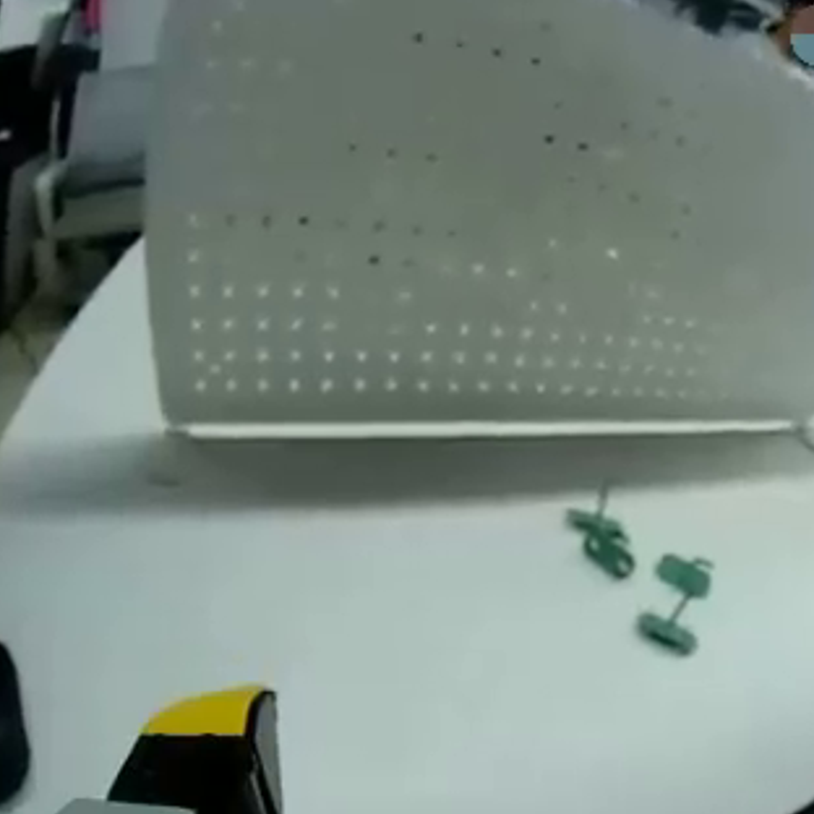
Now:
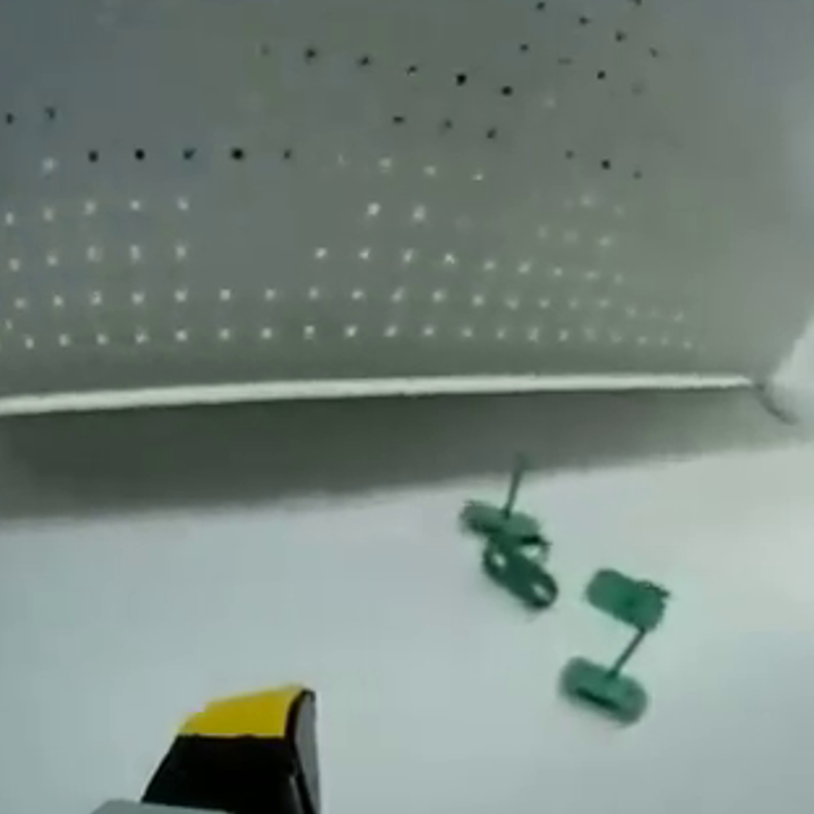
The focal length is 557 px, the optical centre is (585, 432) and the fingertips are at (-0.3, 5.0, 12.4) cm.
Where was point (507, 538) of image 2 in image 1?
[600, 532]
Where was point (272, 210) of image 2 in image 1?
[400, 289]
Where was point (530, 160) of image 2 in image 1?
[601, 252]
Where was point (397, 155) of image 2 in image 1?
[497, 251]
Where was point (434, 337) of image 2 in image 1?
[523, 392]
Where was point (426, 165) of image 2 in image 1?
[516, 251]
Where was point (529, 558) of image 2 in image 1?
[616, 544]
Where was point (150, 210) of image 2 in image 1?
[310, 289]
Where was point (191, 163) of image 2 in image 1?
[342, 256]
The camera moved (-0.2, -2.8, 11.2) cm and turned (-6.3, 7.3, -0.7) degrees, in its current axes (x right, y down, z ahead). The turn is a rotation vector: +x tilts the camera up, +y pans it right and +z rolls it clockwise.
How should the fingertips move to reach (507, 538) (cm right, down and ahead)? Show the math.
Match in image 1: (600, 532)
Lens distortion: small
Without the rotation = (600, 532) rotated by (6.3, -7.3, 0.7) degrees = (528, 470)
Disparity in y = 470 - 538 = -68 px
Pixels from centre = 470 - 432 = 38 px
Depth = (focal length * move down - pixels from centre * move ahead) / disparity = (557 * (-2.8) - 38 * 11.2) / (-68) = (-1559.6 - 425.6) / (-68) = -1985.2 / (-68) = 29.2 cm
Right of the camera ≈ -4.2 cm
Down from the camera ≈ 5.7 cm
From the fingertips = (right, down, depth) - fingertips = (-4.2, 5.7, 29.2) - (-0.3, 5.0, 12.4) = (-3.9, 0.7, 16.8) cm
Between the fingers? no
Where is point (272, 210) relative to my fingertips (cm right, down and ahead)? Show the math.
Match in image 1: (400, 289)
Lens distortion: too large to triangulate
Depth by eye ≈ 23.0 cm
Right of the camera ≈ -15.6 cm
Down from the camera ≈ -11.1 cm
From the fingertips = (right, down, depth) - fingertips = (-15.6, -11.1, 23.0) - (-0.3, 5.0, 12.4) = (-15.3, -16.1, 10.6) cm
Between the fingers? no
